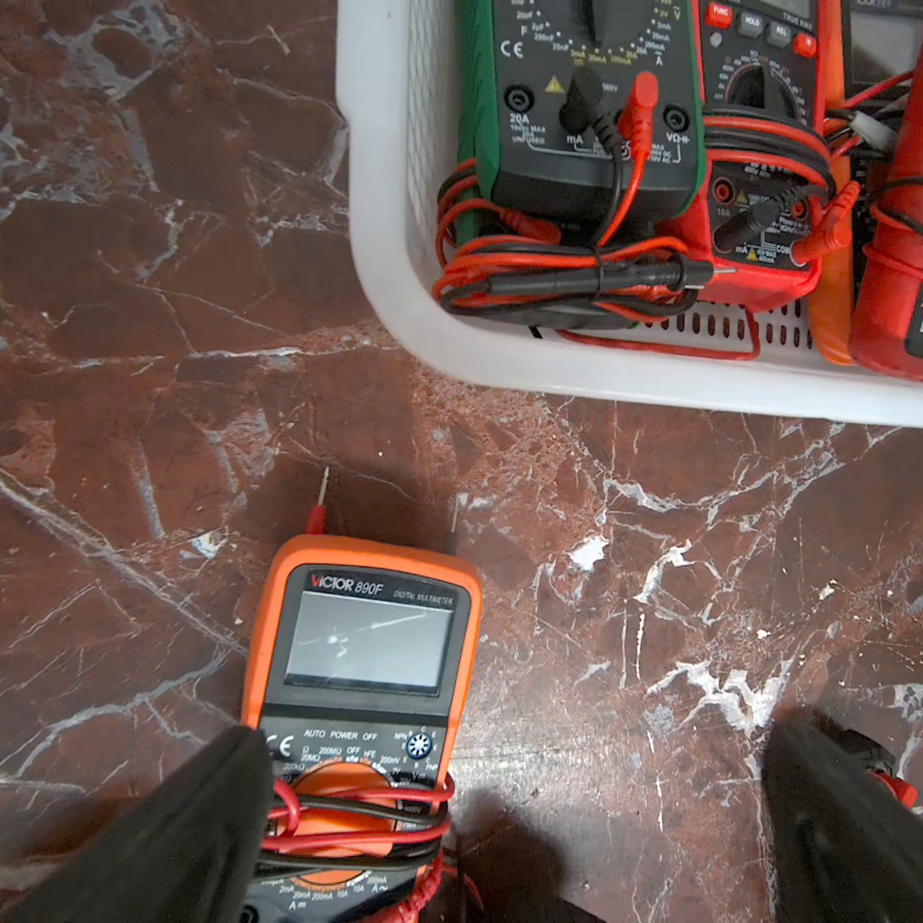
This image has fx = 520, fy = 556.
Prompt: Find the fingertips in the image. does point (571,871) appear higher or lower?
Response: lower

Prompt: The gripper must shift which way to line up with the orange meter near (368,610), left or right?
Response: left

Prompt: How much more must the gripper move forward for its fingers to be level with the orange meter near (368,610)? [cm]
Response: 8.5

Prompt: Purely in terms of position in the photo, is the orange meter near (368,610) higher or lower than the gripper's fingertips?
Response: higher

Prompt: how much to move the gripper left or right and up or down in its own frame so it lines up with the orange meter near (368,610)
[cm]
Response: left 5.5; down 4.5

